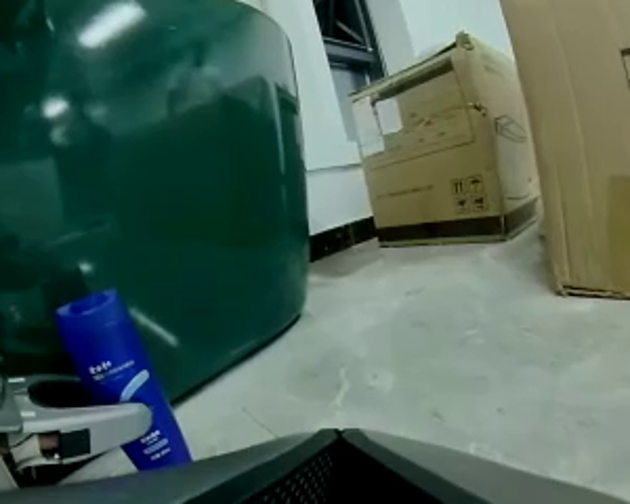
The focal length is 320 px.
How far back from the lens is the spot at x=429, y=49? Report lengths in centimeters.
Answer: The spot at x=429, y=49 sits about 80.6 centimeters away.
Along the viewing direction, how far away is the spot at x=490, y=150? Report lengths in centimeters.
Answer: The spot at x=490, y=150 sits about 69.7 centimeters away.
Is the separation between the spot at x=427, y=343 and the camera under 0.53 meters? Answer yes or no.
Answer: Yes
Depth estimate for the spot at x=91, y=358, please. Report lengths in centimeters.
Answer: Approximately 20.4 centimeters.
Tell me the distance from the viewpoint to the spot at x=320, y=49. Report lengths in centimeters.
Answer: Roughly 120.3 centimeters from the viewpoint.
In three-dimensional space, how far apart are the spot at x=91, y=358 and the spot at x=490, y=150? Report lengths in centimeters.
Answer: I get 83.7 centimeters.
